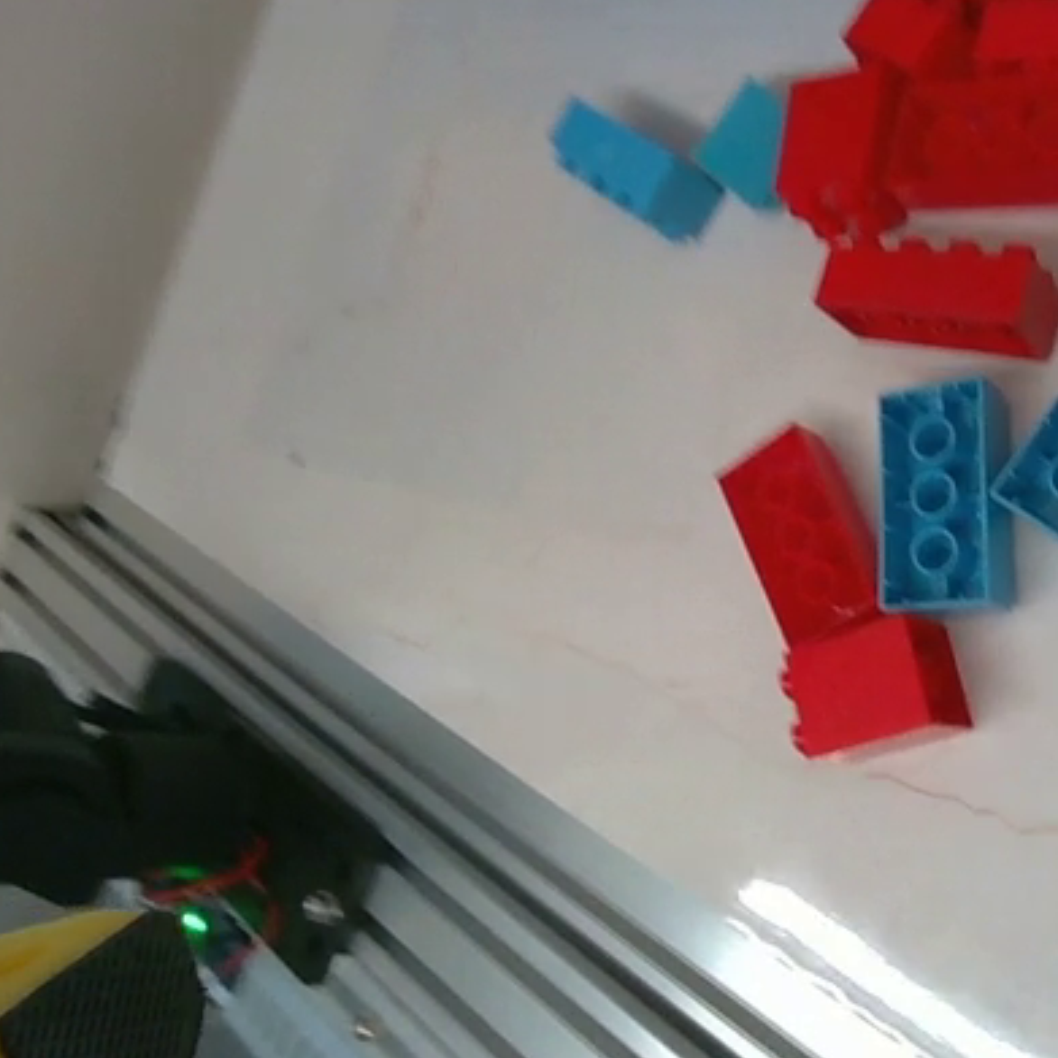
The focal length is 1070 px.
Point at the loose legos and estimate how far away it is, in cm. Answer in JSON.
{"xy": [940, 493], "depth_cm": 30.1}
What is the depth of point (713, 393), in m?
0.371
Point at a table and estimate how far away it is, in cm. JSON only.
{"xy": [455, 399], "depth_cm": 44.8}
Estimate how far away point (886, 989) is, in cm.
30.5
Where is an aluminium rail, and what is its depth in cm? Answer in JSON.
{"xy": [510, 886], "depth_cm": 39.8}
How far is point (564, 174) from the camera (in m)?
0.431
